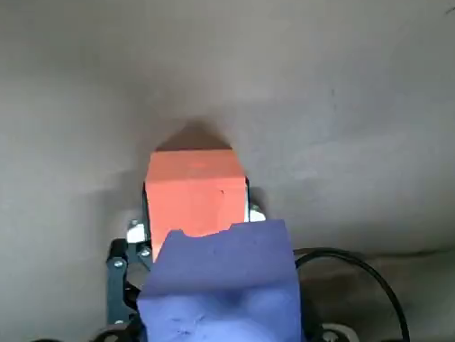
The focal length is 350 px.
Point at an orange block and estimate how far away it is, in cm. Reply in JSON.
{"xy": [195, 189], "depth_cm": 20.3}
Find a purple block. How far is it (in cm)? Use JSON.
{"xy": [220, 310], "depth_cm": 11.6}
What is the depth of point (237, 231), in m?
0.157
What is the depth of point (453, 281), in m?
0.371
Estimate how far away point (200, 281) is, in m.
0.123
